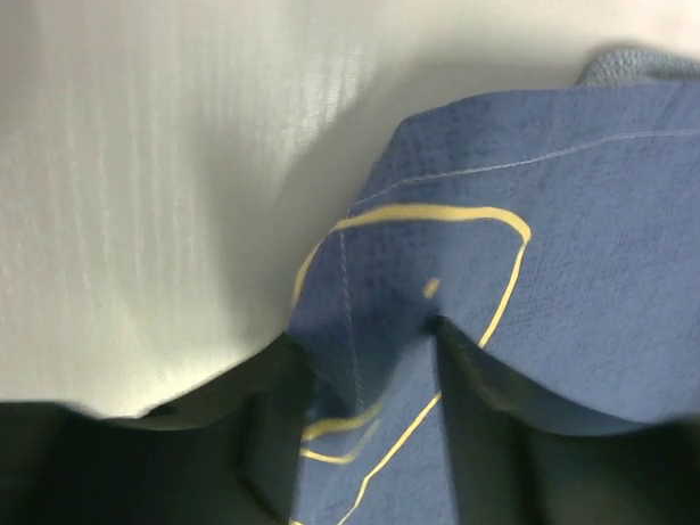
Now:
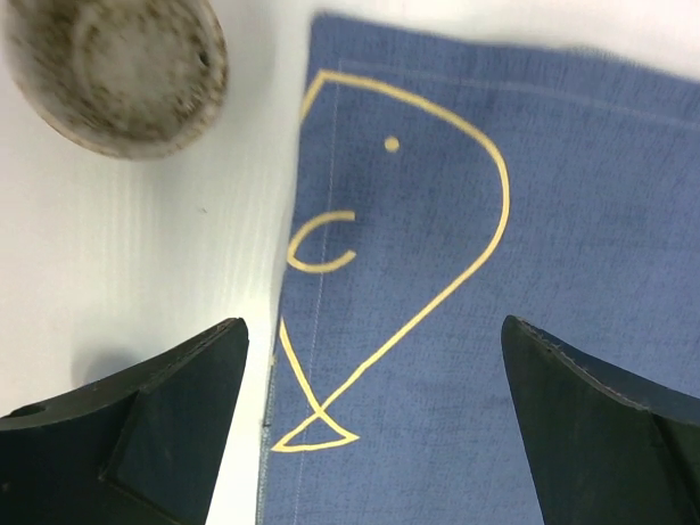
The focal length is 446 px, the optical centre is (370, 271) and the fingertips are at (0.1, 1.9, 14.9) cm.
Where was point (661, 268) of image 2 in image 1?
[669, 278]
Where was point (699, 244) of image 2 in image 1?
out of view
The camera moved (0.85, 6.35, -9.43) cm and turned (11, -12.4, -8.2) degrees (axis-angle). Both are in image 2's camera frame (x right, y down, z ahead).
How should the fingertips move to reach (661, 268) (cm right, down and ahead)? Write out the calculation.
In image 1: (669, 278)
Lens distortion: small
Corrected for the turn = (669, 278) rotated by (-11, 12.4, 8.2) degrees = (838, 437)
Parallax in x = 838 - 661 = 177 px
Pixels from centre = 838 - 370 = 468 px
Depth = (focal length * move right - pixels from centre * move ahead) / parallax = (446 * 0.85 - 468 * (-9.43)) / 177 = (379.1 - (-4413.24)) / 177 = 4792.34 / 177 = 27.1 cm
Right of the camera: about 18.0 cm
Down from the camera: about -0.2 cm
Offset = (right, down, depth) - fingertips = (18.0, -0.2, 27.1) - (0.1, 1.9, 14.9) = (17.9, -2.1, 12.2) cm
Between the fingers? no
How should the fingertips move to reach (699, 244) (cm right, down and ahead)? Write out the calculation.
In image 1: out of view, so can't triangulate
Depth by eye: about 26.5 cm
Right of the camera: about 19.9 cm
Down from the camera: about -1.7 cm
Offset = (right, down, depth) - fingertips = (19.9, -1.7, 26.5) - (0.1, 1.9, 14.9) = (19.8, -3.6, 11.6) cm
Between the fingers? no
